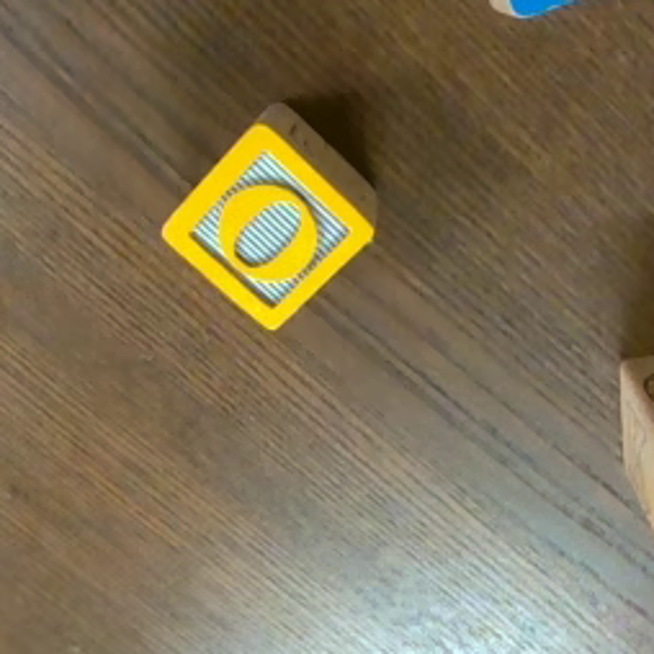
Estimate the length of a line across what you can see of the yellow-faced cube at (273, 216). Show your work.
Real size ≈ 3.0 cm
Opposite edges: (218, 166), (333, 272)
Size in the image = √((333 − 218)² + (272 − 166)²) = 156 px
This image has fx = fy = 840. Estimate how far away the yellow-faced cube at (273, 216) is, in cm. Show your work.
Depth = focal length × real size ÷ size in the image = 840 × 3.0 ÷ 156 = 16.2 cm
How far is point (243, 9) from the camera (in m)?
0.173
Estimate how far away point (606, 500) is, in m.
0.207
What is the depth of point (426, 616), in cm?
22.9
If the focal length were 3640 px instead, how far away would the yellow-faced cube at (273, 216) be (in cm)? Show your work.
Depth = focal length × real size ÷ size in the image = 3640 × 3.0 ÷ 156 = 70.0 cm
